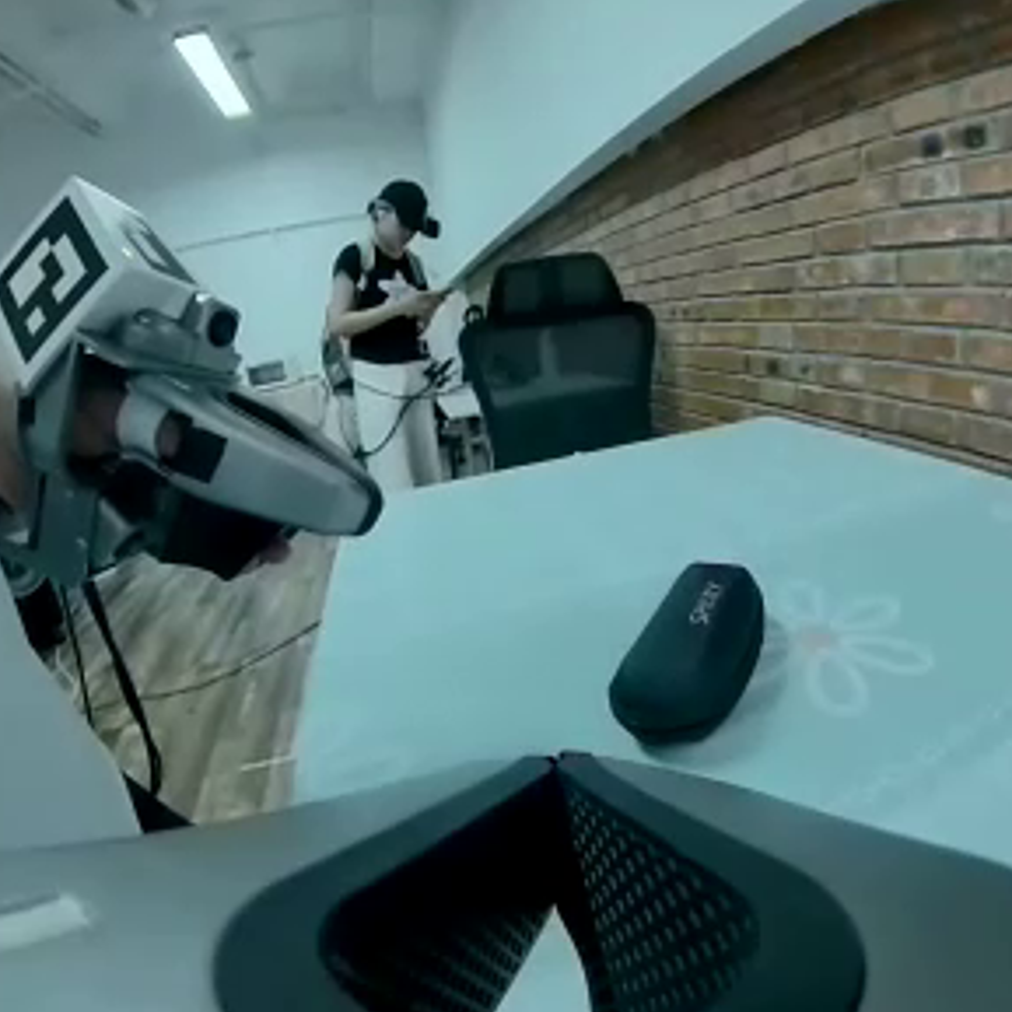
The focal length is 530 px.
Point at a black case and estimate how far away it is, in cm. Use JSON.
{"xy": [691, 663], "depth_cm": 27.3}
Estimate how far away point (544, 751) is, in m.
0.288
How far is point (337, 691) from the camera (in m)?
0.355
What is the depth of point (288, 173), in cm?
361.9
